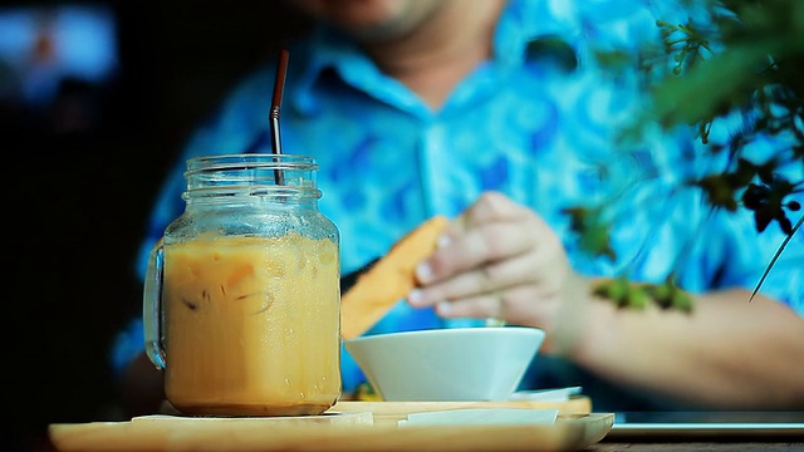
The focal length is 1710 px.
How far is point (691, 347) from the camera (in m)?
1.34
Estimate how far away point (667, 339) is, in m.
1.34
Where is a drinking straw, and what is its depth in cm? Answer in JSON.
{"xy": [277, 111], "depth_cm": 86.9}
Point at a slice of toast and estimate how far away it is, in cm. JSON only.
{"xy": [388, 279], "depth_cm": 122.9}
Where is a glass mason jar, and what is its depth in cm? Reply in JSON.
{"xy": [246, 290], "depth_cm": 81.6}
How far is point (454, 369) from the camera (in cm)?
95.1
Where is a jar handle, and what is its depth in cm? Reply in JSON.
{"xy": [153, 305], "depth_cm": 86.6}
